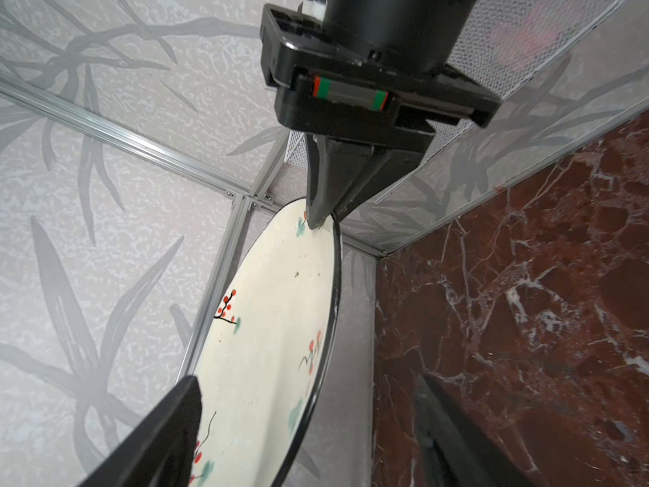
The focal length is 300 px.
(1) tcp to the cream floral plate at pixel (x=263, y=359) along the approach axis, how far
A. 2.3 cm
B. 6.3 cm
C. 3.8 cm
Solution: B.
(2) How far laterally do the gripper fingers have to travel to be aligned with the cream floral plate at pixel (x=263, y=359)?
A. left 2.7 cm
B. right 2.7 cm
Solution: A.
